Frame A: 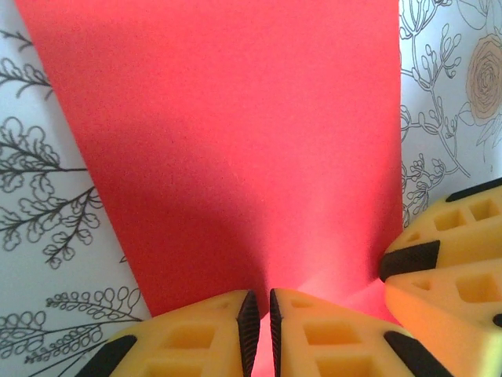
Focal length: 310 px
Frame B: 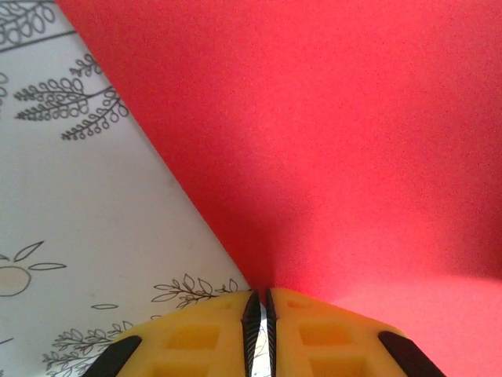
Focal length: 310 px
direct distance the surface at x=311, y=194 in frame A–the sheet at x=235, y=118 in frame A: 0.04 meters
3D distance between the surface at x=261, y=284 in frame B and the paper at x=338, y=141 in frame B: 0.05 meters
